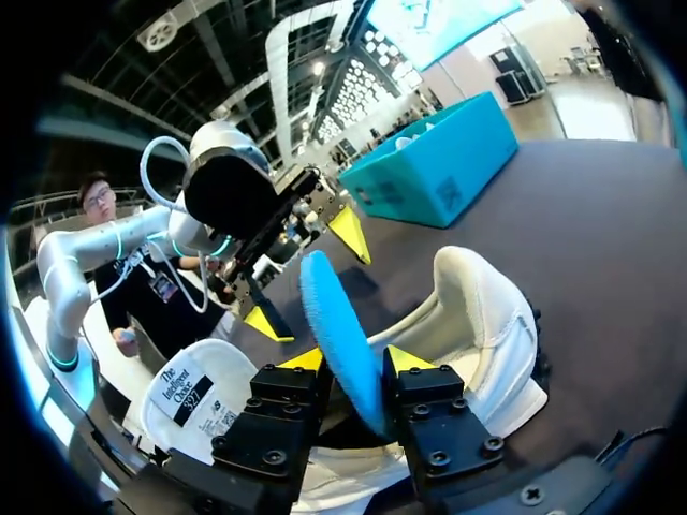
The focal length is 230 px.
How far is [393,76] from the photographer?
4949 mm

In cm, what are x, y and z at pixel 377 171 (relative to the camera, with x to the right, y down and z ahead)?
(3.3, -16.5, 37.7)

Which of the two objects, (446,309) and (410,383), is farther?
(446,309)

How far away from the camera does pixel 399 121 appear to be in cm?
592.6

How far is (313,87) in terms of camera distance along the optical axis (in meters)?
5.749

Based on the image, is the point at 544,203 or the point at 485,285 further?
the point at 544,203

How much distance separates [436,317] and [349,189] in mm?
524

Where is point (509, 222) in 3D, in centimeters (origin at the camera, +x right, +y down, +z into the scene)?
(19.7, -5.4, 24.5)

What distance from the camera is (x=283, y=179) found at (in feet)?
0.604

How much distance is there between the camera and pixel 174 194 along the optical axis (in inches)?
209.17

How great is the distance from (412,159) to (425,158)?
2.3cm

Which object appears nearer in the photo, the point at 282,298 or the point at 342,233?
the point at 342,233

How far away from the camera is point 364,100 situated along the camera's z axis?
5922mm

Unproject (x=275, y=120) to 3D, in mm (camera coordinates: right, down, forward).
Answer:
(-2781, -4786, 6083)

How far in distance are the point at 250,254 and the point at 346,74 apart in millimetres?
8110

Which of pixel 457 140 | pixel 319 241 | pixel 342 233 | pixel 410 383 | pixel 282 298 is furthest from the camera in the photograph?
pixel 319 241

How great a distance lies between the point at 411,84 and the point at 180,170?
24.184 feet

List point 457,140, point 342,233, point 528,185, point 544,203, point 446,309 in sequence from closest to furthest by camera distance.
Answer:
point 446,309 < point 342,233 < point 544,203 < point 528,185 < point 457,140

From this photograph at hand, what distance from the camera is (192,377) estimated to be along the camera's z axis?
0.286ft

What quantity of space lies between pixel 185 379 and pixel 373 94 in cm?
779.5

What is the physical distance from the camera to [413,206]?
0.372m

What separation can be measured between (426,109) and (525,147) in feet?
21.857

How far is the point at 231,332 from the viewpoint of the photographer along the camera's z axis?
0.744 m
